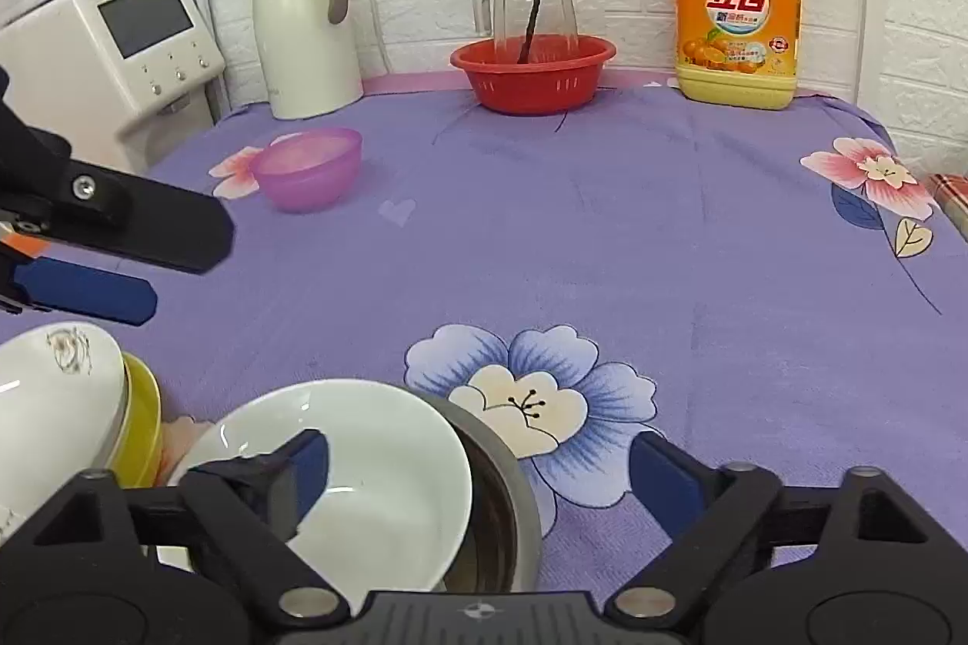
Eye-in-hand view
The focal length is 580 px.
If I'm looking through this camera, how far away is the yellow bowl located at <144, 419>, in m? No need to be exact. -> 0.24 m.
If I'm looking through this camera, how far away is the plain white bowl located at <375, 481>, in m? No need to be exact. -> 0.21 m.
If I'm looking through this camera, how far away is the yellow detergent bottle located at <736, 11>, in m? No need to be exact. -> 0.52 m.
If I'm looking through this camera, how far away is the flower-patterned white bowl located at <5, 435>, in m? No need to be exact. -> 0.25 m.
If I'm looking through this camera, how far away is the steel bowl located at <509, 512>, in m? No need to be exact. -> 0.17 m.
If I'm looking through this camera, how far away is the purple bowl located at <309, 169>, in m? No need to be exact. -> 0.43 m.
